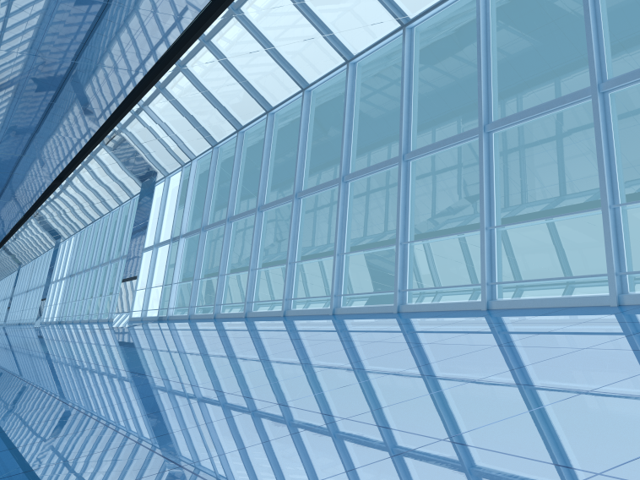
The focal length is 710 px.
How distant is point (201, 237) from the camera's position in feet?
67.2

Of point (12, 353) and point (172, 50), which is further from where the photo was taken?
point (12, 353)

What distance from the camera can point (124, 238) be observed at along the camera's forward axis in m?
29.5

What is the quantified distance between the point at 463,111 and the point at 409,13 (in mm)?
37117

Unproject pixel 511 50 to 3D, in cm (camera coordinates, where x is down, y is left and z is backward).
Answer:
(-1311, -1371, -4996)

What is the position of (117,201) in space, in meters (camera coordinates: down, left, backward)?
(-1.46, 7.96, -28.76)

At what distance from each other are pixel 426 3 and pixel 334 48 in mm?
1848

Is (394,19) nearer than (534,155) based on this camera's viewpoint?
Yes

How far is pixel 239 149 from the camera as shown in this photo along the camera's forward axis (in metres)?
19.1

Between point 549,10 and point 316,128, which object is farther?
point 549,10

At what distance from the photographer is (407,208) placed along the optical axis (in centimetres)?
1157

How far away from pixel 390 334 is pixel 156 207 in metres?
15.1

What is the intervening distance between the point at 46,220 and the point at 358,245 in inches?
701

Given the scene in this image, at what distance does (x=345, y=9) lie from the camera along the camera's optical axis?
30.2 ft

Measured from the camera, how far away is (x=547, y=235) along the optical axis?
1910 inches

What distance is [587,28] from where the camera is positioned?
8268 mm

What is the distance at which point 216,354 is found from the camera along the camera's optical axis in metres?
9.80

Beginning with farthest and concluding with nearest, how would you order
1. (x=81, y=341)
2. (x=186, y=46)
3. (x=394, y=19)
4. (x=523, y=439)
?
(x=81, y=341) → (x=394, y=19) → (x=186, y=46) → (x=523, y=439)

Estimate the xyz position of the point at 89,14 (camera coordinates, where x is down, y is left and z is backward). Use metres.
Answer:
(-2.32, 2.47, -7.26)

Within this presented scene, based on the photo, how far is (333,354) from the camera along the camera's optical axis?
7.81 meters

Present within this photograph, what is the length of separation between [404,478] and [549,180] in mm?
48522

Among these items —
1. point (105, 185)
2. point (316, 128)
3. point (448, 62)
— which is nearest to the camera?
point (105, 185)

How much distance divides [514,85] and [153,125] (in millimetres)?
40817
